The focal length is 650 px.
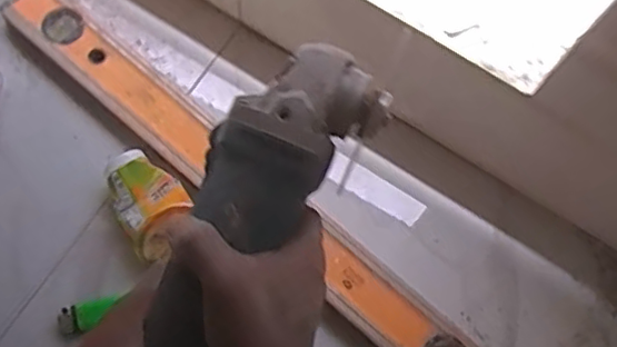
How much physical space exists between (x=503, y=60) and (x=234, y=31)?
0.930ft

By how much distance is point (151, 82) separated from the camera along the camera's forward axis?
625mm

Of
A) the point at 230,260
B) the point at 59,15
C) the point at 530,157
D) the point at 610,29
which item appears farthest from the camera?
the point at 59,15

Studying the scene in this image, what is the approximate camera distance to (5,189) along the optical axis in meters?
0.61

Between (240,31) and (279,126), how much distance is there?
35.1 cm

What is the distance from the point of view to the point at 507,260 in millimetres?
628

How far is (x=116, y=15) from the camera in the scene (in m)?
0.69

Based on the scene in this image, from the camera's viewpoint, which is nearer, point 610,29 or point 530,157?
point 610,29

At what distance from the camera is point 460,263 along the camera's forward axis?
24.68 inches

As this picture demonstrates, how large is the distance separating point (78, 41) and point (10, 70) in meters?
0.08

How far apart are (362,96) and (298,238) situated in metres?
0.09

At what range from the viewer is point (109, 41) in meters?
0.64

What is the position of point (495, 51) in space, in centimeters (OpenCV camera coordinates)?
(14.9, -9.7, 54.0)

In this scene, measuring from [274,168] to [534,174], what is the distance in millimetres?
333

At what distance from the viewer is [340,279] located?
579 mm

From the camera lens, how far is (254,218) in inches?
14.34

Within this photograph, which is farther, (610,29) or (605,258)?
(605,258)

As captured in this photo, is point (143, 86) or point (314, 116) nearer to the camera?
point (314, 116)

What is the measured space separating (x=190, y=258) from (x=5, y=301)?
0.33m

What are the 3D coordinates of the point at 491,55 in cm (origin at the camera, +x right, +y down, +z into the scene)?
(14.6, -9.4, 53.8)

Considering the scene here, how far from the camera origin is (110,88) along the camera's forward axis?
2.066 feet

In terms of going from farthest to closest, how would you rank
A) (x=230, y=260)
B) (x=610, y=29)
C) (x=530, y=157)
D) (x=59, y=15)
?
(x=59, y=15), (x=530, y=157), (x=610, y=29), (x=230, y=260)

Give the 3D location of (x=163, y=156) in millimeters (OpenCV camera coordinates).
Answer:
(-136, -16, 616)
